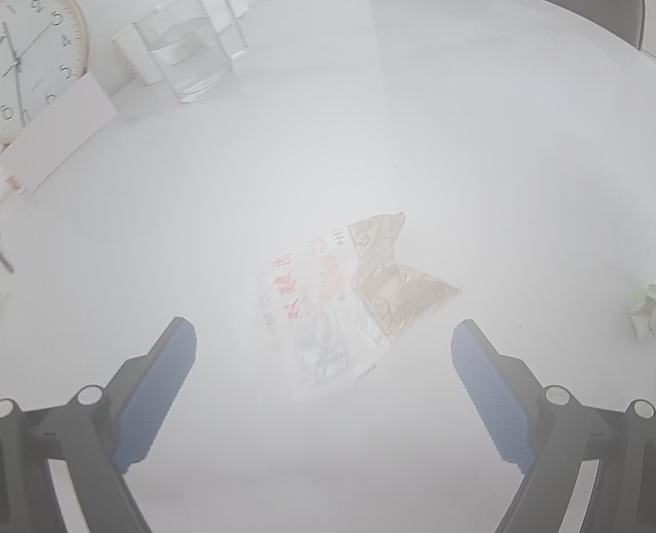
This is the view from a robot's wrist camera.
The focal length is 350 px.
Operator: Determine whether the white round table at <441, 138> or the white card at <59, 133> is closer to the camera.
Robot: The white round table.
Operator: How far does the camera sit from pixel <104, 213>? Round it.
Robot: 29 centimeters.
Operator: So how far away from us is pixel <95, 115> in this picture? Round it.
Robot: 38 centimeters.
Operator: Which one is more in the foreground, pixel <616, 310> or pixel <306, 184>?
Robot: Pixel <616, 310>.
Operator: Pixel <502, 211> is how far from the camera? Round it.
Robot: 20 centimeters.
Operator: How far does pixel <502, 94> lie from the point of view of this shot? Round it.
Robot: 25 centimeters.
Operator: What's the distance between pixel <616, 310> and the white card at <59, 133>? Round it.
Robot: 62 centimeters.
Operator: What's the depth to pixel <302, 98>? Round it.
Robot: 30 centimeters.
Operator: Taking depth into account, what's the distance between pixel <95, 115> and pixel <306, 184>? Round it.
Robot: 37 centimeters.
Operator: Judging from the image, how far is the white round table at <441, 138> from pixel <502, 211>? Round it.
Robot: 8 centimeters.
